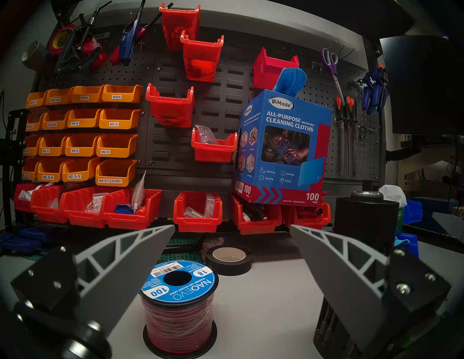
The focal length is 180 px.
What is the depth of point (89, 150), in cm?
42.4
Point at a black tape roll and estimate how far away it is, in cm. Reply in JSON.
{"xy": [227, 261], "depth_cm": 38.4}
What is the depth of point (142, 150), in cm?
52.2
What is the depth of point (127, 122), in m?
0.438
